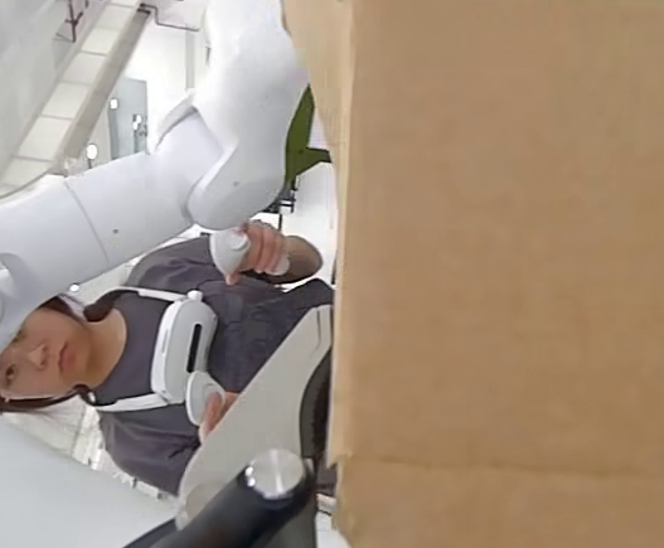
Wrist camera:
- pixel 610,425 camera range (metres): 0.066
- farther object (pixel 355,340 | pixel 190,447): pixel 190,447
- measured distance pixel 355,340 to pixel 478,489 (metres): 0.022
- pixel 566,54-pixel 478,489 closer to camera: pixel 478,489
- d(pixel 190,447, pixel 610,425) (metres): 0.920
- pixel 130,87 distance from lens (metres): 6.535
- estimated depth of pixel 432,528 (metres): 0.060
- range pixel 432,528 to pixel 130,87 (metres): 7.120
